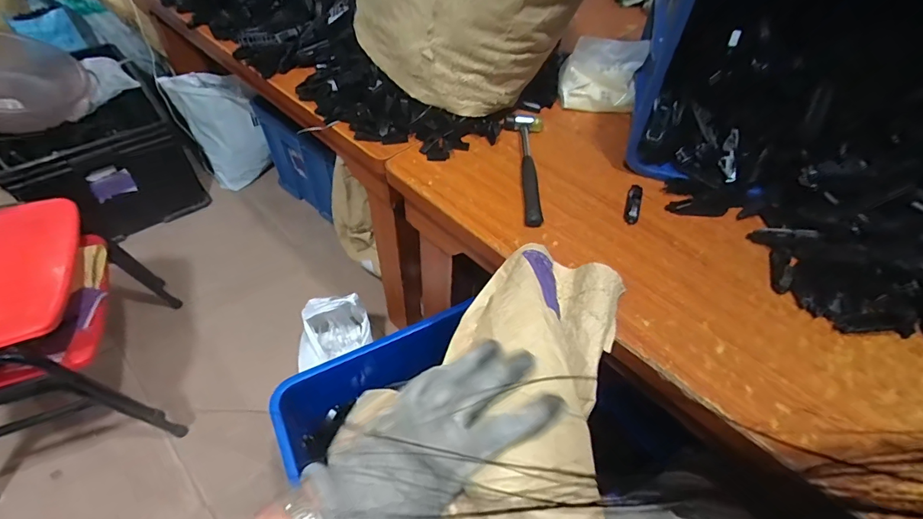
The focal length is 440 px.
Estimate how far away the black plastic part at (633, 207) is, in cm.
60.3
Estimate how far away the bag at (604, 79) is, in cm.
71.7
